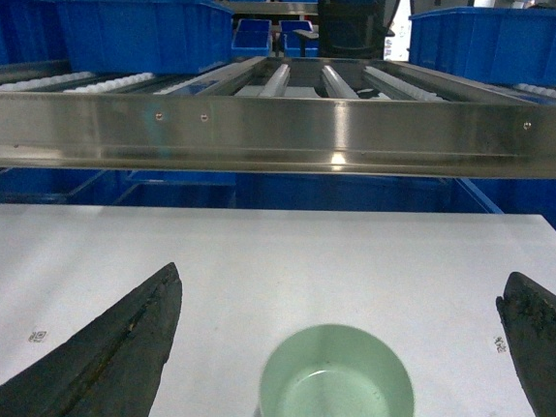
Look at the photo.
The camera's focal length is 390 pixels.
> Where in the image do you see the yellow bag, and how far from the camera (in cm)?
not visible
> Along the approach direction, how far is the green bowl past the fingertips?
13.4 cm
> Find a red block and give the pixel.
not in this picture
